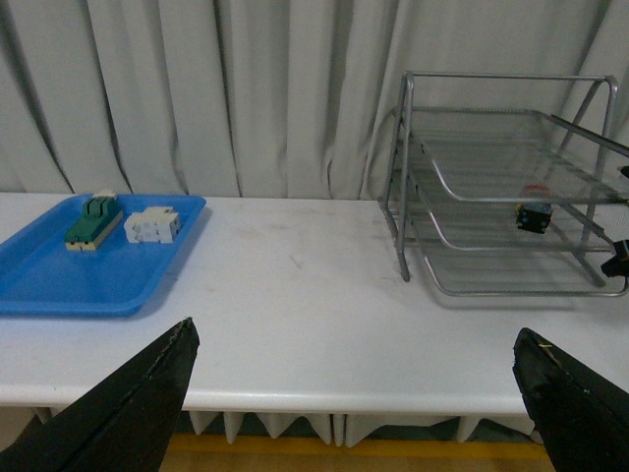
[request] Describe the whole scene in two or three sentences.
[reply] A white tabletop stands in front of a pale grey curtain, with a shallow blue tray on the left holding a green-and-beige item and a white one. On the right is a tiered grey rack with a small dark item on one of its shelves. Dark gripper fingers show at the lower left and right, and there are more dark parts at the right edge.
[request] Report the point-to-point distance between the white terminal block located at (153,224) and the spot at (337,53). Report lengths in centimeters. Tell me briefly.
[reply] That's roughly 39.9 centimeters.
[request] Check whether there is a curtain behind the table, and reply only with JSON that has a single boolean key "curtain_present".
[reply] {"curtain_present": true}
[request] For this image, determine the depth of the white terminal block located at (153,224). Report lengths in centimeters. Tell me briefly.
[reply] It's 61.6 centimeters away.
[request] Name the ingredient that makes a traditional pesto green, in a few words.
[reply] Fresh basil leaves
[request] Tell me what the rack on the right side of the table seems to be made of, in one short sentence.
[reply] It seems to have a grey metal frame with clear, see-through shelves.
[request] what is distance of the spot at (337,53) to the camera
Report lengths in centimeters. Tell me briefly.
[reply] The camera is 62.5 centimeters from the spot at (337,53).
